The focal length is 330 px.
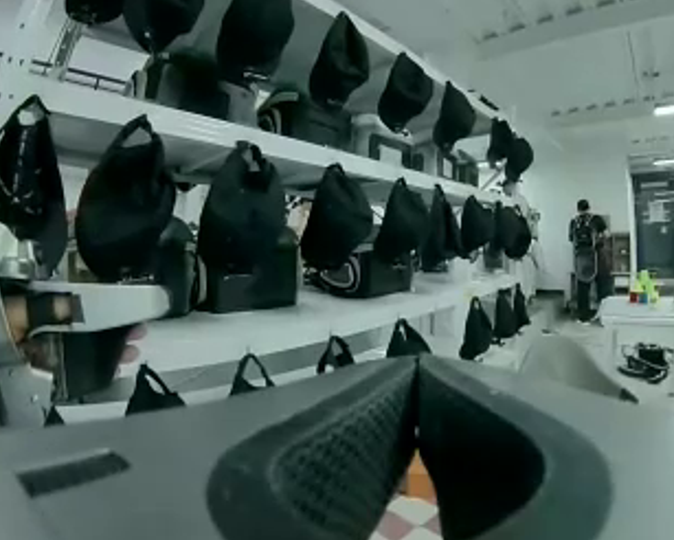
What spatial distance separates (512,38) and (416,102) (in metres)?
1.949

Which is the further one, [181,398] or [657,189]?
[657,189]

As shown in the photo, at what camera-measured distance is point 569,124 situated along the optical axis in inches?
117.69

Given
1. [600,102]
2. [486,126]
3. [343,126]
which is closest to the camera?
[343,126]

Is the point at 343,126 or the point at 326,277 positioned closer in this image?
the point at 343,126

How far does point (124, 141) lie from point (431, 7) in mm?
2272

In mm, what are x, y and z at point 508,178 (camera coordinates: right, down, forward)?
(888, -458, 1527)

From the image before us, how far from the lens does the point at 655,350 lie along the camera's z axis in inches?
82.12

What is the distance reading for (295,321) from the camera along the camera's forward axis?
0.822 m

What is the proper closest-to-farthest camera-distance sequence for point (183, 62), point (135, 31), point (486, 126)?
1. point (135, 31)
2. point (183, 62)
3. point (486, 126)

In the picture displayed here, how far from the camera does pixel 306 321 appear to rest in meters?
0.828

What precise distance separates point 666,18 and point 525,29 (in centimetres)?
104.0

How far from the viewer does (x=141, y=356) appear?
574mm

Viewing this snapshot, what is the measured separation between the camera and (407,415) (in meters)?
0.107

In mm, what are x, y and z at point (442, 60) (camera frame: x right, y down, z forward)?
(851, -1788, 2362)

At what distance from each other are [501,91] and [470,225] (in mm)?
2618

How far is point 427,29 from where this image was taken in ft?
6.710

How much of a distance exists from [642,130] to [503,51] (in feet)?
8.718

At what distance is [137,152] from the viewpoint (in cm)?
47.9

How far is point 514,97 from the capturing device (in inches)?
113.57

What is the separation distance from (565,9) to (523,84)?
3.776 ft

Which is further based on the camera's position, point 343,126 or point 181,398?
point 343,126

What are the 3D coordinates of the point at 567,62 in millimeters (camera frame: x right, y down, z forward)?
(1965, -1766, 2043)
